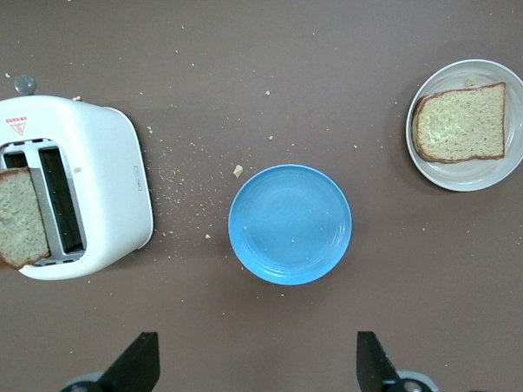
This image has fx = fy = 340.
Input: Robot, how far forward along the tool axis is the blue plate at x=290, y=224 from your fingertips (centimetres)? Return JSON.
Output: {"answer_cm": 39.5}
Input: how far in front of the tool tip is the white toaster, along the approach
Report lengths in centimetres. Return JSON.
Output: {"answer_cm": 24.5}
Input: Move the end effector until it points at the blue plate — how far in each direction, sideways and vertical (centimetres)? Return JSON. Positive means left and down.
Output: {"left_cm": -2.7, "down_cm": -0.7}
